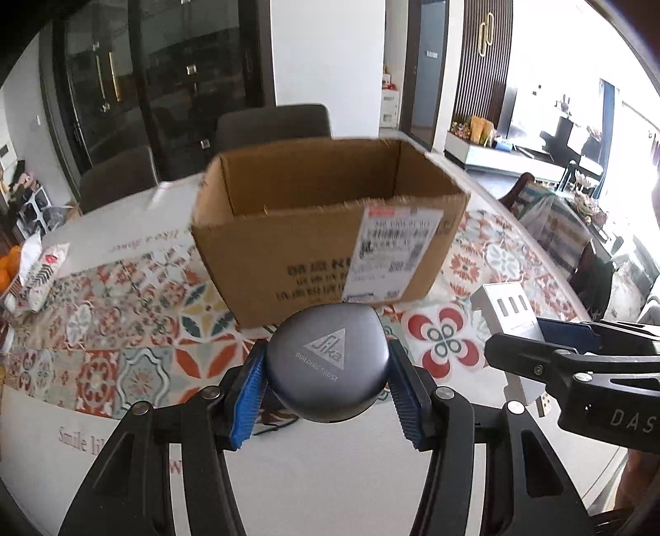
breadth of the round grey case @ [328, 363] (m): 0.052
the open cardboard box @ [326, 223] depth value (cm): 18.4
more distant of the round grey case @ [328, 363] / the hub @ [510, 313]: hub
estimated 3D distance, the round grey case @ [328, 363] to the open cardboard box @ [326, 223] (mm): 115
